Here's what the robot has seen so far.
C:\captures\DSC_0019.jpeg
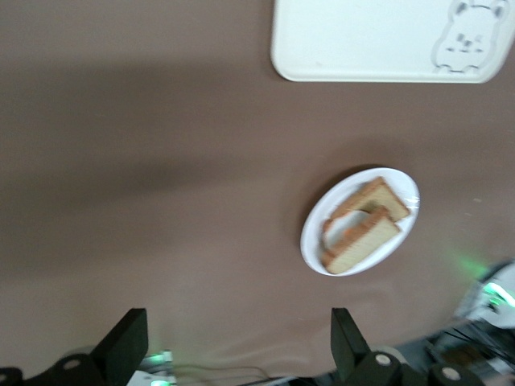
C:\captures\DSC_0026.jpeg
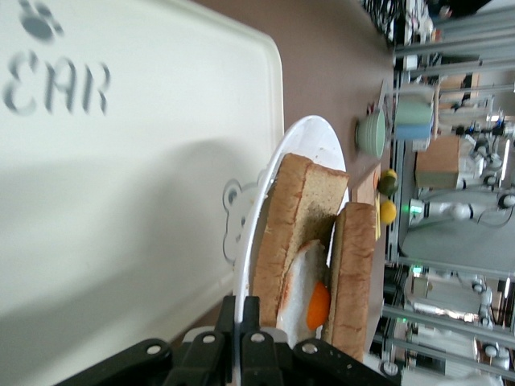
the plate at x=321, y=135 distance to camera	21.8 cm
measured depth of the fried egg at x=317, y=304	19.4 cm
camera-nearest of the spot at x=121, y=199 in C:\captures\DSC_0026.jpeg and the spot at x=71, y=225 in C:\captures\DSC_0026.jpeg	the spot at x=71, y=225 in C:\captures\DSC_0026.jpeg
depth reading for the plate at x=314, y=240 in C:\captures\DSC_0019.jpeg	52.8 cm
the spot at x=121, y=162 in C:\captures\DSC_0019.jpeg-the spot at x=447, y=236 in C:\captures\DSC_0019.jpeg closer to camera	the spot at x=121, y=162 in C:\captures\DSC_0019.jpeg
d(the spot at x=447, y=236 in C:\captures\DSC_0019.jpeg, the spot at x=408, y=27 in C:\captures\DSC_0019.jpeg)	47.4 cm
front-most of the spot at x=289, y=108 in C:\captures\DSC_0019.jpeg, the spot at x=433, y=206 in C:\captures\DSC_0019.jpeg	the spot at x=289, y=108 in C:\captures\DSC_0019.jpeg
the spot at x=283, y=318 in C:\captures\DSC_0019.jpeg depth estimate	63.9 cm
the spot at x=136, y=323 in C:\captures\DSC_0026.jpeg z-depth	23.7 cm
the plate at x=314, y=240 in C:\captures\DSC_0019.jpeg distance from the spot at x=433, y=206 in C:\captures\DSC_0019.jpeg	27.4 cm
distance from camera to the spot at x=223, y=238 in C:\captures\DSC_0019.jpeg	48.4 cm
